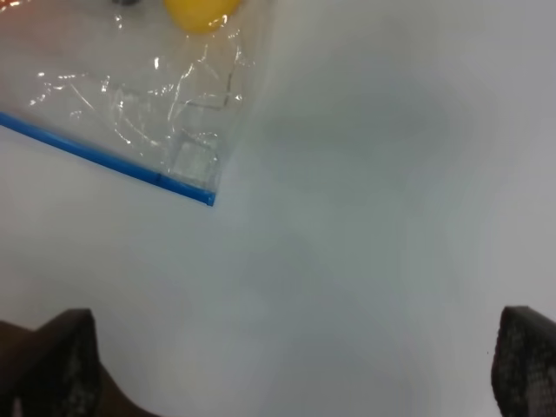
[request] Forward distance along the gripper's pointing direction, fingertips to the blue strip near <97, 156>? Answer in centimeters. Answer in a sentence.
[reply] The axial distance from the jaws to the blue strip near <97, 156> is 29.0 centimeters.
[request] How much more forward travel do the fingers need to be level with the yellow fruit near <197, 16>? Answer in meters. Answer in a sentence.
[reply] The approach-axis offset between the TCP and the yellow fruit near <197, 16> is 0.351 meters.
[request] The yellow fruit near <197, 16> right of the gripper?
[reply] no
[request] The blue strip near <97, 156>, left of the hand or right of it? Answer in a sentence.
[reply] The side of the gripper that the blue strip near <97, 156> is on is the left.
